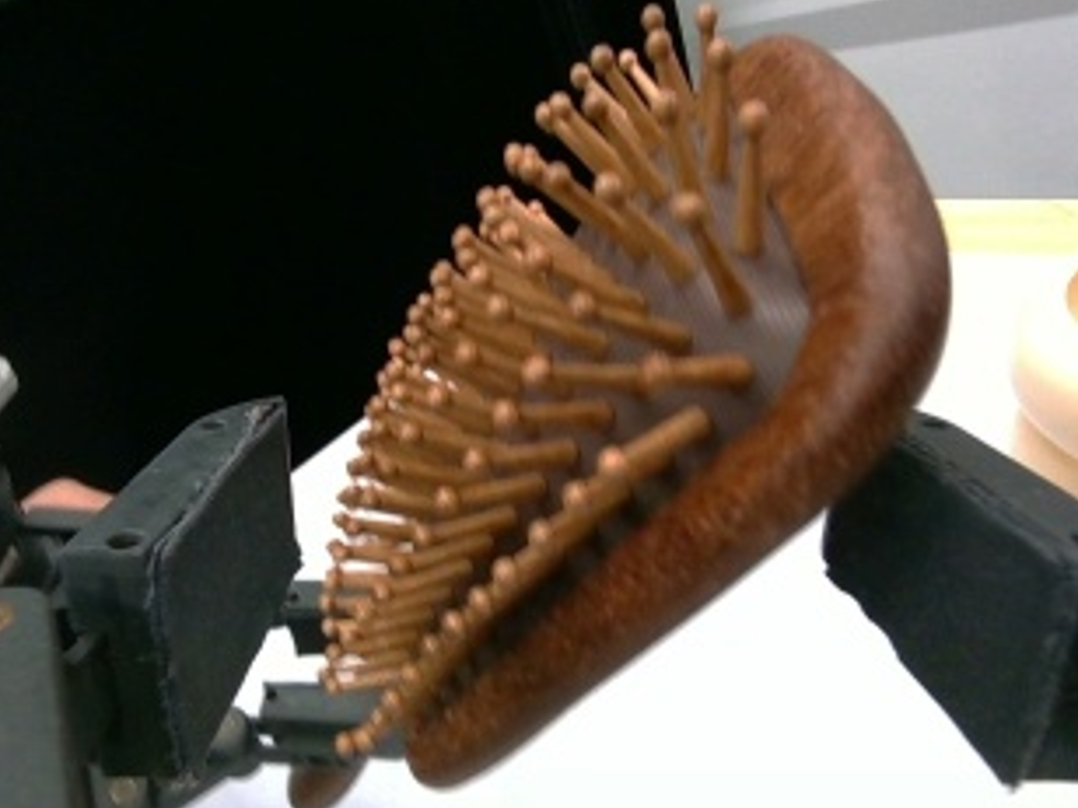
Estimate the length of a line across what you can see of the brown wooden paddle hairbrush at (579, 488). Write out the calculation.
Actual size ≈ 10.5 cm
Endpoints: (411, 761), (839, 68)
Size in the image = √((839 - 411)² + (761 - 68)²) = 815 px
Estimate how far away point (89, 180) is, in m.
1.11
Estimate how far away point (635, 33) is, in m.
1.40
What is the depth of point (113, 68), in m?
1.09
